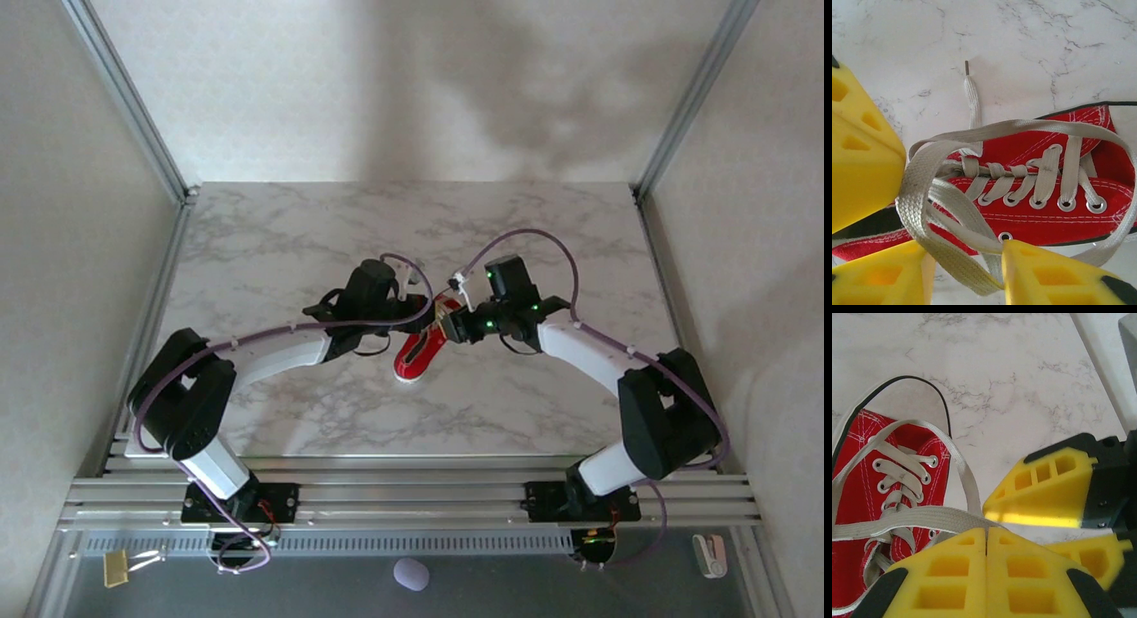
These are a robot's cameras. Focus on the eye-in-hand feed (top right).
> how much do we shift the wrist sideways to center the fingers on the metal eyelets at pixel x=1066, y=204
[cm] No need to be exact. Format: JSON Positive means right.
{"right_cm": 5}
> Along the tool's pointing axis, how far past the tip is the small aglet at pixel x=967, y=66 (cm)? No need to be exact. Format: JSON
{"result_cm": 18}
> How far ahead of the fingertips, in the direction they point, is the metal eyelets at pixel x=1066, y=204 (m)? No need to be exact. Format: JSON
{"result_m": 0.05}
